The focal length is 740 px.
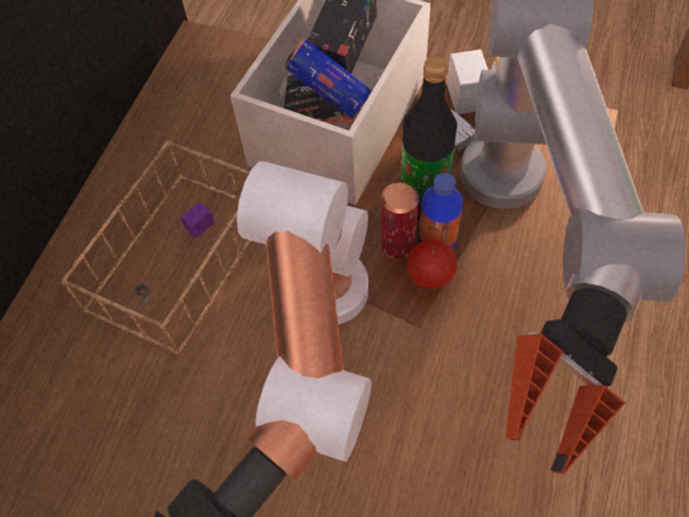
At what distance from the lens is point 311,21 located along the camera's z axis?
1.255 metres

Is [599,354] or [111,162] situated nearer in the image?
[599,354]

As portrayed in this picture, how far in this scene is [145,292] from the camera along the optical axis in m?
1.125

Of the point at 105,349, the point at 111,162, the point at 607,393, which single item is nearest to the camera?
the point at 607,393

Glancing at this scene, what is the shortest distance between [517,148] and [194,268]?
52.5 centimetres

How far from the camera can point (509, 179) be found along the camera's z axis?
115.9 centimetres

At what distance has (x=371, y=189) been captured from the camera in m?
1.214

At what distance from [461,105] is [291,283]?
2.053 ft

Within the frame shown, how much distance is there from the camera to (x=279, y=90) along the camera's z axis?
1.237 m

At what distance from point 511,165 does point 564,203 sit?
0.128 m

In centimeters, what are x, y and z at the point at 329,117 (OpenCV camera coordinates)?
(-2.3, -21.7, 113.8)

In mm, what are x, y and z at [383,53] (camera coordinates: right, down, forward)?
(70, -363, 1312)

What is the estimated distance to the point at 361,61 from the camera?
135.3 cm

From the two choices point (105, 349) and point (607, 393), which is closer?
point (607, 393)

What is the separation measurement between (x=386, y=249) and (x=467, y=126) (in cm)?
27.5

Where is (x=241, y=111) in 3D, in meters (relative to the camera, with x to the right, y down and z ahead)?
(-0.156, -0.223, 1.123)

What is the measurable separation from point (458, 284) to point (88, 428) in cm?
57.1

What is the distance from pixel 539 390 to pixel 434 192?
373 mm

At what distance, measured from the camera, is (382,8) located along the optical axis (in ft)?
4.026

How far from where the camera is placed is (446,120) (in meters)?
1.005

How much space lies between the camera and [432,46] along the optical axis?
2.574 meters

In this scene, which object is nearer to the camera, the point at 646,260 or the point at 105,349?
the point at 646,260

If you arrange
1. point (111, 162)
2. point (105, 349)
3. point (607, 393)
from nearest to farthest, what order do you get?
point (607, 393) → point (105, 349) → point (111, 162)
